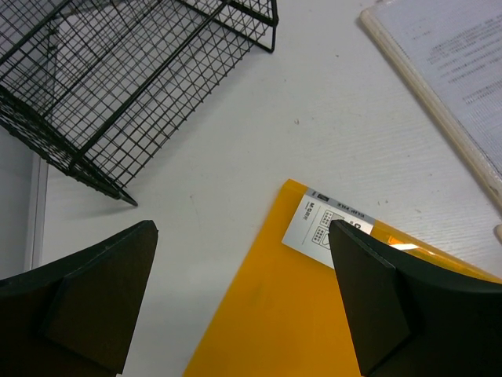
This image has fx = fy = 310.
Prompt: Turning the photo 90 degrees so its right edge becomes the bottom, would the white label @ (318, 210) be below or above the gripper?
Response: Below.

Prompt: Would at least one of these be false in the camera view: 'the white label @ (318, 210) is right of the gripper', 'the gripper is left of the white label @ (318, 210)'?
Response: No.

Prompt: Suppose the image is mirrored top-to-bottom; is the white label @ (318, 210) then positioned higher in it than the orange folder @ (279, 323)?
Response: No.

